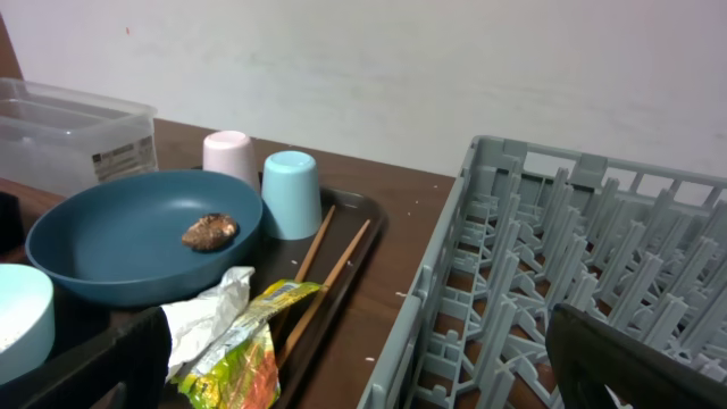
The axial distance from the jaws to the white tissue at (200,317) is 0.13 meters.
The forward offset of the bowl at (105,244) from the gripper's fingertips along the gripper's pointing direction is 0.25 meters.
To reach the bowl at (105,244), the hand has to go left.
The left/right displacement of the white tissue at (200,317) relative to the tool tip is 0.12 meters to the left.
